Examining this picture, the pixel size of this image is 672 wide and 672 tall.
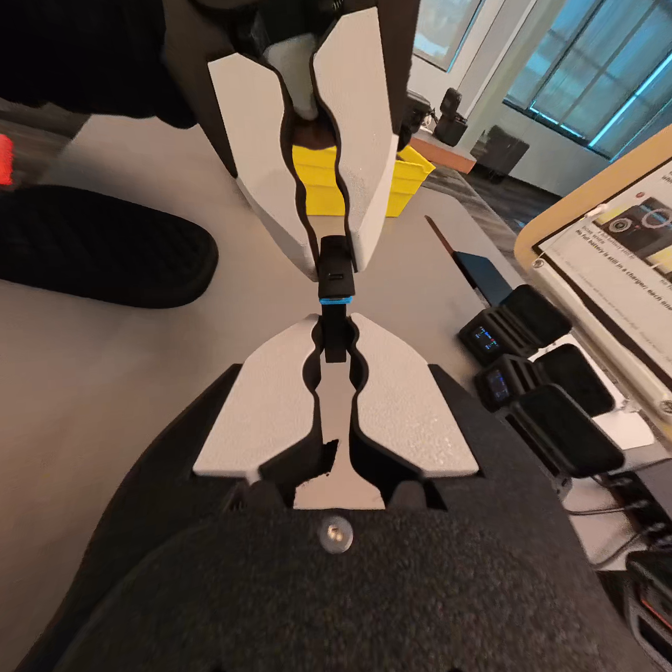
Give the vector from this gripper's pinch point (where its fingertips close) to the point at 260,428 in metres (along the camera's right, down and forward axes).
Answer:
(-0.020, 0.032, -0.071)

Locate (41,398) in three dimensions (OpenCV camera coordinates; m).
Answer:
(-0.194, 0.041, 0.186)

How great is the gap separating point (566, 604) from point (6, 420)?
0.27 m

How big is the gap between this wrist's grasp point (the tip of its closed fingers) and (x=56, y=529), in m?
0.19

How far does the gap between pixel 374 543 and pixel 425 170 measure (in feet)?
1.80

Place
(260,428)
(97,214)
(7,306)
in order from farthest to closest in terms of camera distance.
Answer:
(97,214)
(7,306)
(260,428)

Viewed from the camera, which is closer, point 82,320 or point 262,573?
point 262,573

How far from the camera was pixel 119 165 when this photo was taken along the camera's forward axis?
1.185 ft

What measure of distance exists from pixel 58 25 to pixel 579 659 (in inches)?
13.47

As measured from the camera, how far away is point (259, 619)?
4.0cm

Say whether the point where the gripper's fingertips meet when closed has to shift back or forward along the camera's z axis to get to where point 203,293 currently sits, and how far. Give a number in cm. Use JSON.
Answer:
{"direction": "forward", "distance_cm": 14.0}

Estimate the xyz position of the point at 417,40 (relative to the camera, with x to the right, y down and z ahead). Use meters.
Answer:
(0.888, -3.209, 3.064)

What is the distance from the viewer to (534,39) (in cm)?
299.5

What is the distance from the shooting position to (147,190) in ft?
1.14

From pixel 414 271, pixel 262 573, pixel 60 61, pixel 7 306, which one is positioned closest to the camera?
pixel 262 573

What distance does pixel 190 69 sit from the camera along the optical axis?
0.360 feet

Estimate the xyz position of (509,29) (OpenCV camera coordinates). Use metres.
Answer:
(1.811, -3.196, 2.944)

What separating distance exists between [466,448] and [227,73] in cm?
15.4

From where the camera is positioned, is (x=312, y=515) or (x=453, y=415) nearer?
(x=312, y=515)

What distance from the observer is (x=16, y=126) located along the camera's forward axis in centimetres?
131.4

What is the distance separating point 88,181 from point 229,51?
1.094ft

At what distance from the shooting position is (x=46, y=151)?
1.28m

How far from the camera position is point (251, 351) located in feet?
0.86

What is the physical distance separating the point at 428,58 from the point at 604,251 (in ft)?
14.05

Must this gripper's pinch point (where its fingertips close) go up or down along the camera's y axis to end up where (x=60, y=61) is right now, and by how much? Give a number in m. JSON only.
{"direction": "up", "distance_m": 0.178}

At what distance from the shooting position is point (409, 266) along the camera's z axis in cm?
45.7
